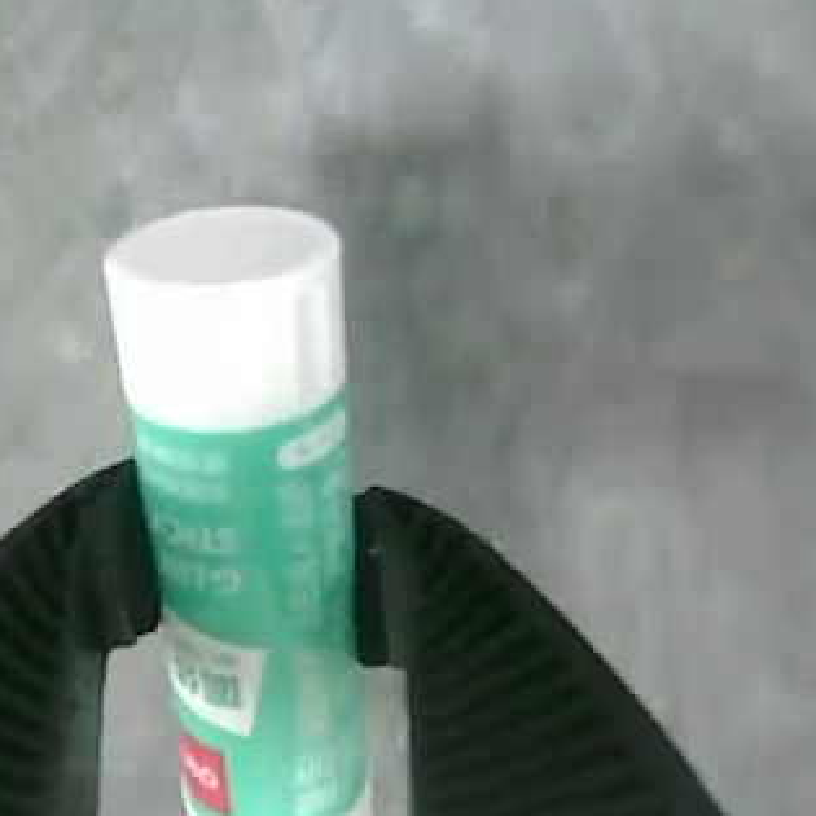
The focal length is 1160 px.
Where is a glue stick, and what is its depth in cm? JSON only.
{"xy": [231, 454], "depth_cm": 11.0}
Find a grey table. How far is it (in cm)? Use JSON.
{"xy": [718, 11], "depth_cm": 11.7}
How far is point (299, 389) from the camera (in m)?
0.109
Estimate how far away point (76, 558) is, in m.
0.111
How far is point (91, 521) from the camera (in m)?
0.117
